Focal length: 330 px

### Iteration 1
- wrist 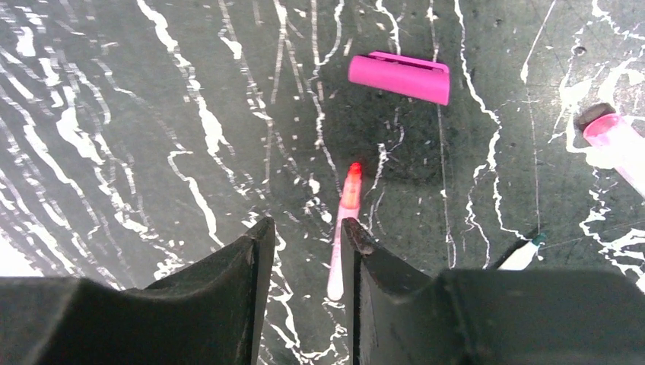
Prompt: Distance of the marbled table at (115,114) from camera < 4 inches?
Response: No

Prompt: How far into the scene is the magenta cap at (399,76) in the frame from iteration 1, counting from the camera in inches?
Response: 5.2 inches


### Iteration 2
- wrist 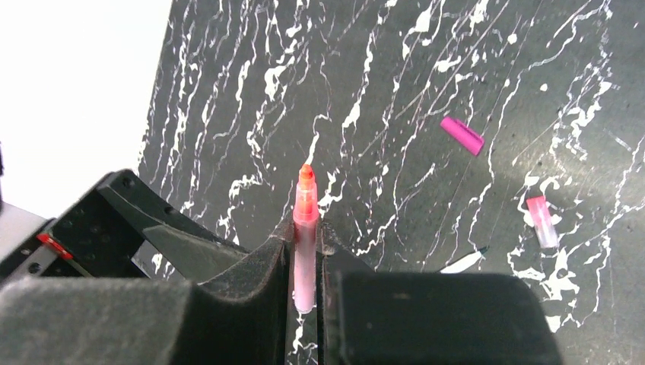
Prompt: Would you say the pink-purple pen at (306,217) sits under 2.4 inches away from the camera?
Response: No

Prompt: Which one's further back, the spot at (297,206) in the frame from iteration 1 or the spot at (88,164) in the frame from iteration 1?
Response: The spot at (88,164) in the frame from iteration 1

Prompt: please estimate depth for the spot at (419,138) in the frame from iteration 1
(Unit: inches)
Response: 6.0 inches

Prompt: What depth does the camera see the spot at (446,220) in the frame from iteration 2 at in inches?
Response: 11.7 inches

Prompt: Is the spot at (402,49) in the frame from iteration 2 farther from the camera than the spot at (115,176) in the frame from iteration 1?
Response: Yes

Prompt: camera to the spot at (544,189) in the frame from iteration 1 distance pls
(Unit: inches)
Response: 5.7 inches

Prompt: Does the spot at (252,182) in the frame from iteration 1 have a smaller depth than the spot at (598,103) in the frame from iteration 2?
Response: Yes

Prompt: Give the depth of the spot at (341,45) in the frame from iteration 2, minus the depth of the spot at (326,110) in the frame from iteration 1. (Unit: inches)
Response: 7.7 inches

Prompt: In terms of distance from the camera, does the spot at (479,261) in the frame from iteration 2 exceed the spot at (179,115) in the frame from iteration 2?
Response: No

